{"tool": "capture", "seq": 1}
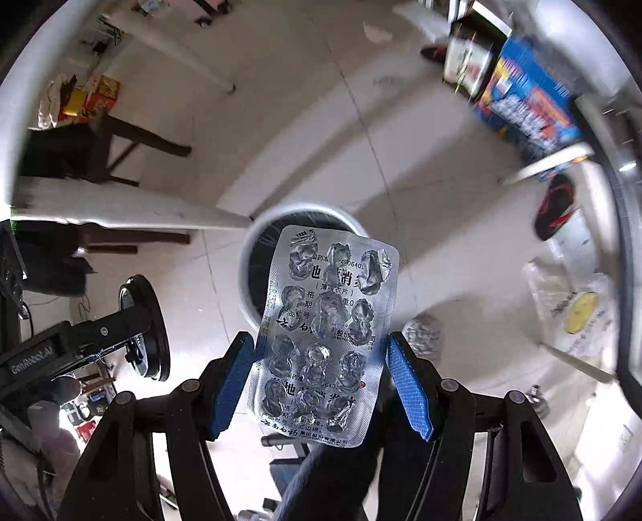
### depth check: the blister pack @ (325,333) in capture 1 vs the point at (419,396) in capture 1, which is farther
The blister pack @ (325,333) in capture 1 is further away.

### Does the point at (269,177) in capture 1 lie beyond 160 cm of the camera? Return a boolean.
false

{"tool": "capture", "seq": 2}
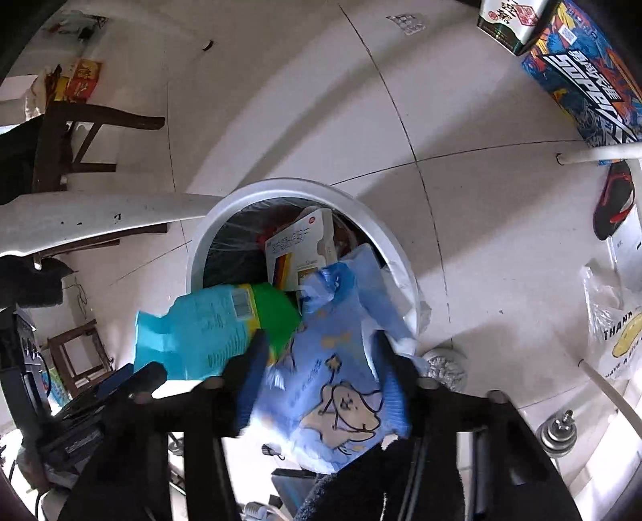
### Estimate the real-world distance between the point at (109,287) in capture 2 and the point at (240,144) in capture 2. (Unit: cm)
Roughly 97.9 cm in a straight line.

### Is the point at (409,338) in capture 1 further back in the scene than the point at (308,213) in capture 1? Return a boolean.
true

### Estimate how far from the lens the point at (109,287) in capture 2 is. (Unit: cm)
That's 86.5 cm.

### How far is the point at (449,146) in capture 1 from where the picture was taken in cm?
Roughly 53.2 cm.

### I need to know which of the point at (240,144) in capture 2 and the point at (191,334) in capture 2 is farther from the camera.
The point at (240,144) in capture 2 is the farther one.

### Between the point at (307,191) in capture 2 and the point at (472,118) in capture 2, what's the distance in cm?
Close to 39.0 cm.

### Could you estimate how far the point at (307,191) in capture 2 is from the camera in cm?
Close to 18.2 cm.

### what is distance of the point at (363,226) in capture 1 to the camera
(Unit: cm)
I'd say 61.7 cm.

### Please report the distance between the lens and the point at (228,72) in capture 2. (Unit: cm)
The depth is 45.6 cm.

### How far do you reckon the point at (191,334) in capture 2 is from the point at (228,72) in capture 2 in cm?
My estimate is 63.8 cm.

